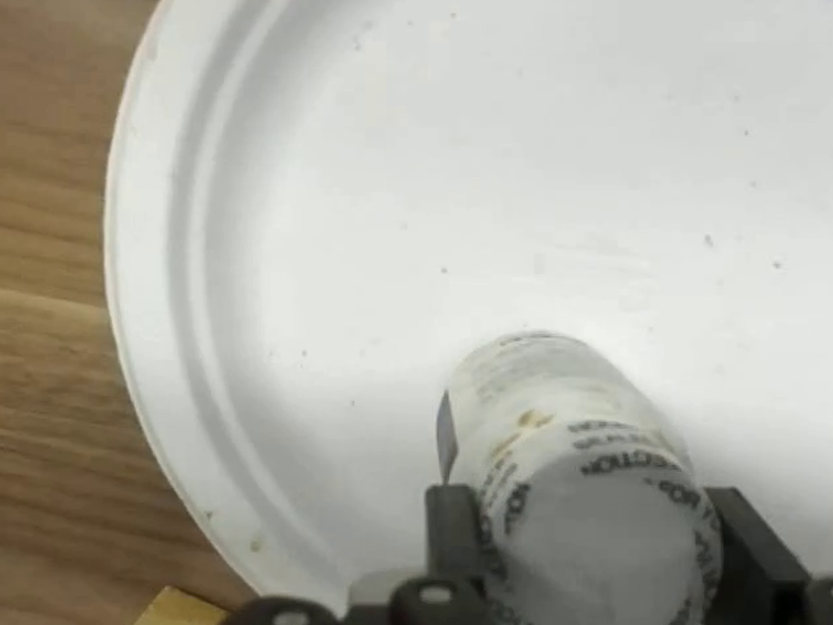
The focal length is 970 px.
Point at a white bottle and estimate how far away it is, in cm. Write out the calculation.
Position in the image: (597, 514)
Edges: (486, 533), (688, 460)
Size in pixels = sqrt((688 - 486)**2 + (533 - 460)**2) = 215 px
True size ~ 3.3 cm
Depth = focal length * true size / size in pixels = 970 * 3.3 / 215 = 14.9 cm
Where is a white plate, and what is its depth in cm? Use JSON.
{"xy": [761, 158], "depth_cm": 21.4}
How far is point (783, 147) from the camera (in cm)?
21.3
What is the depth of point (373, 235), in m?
0.226
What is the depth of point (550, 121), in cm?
21.7
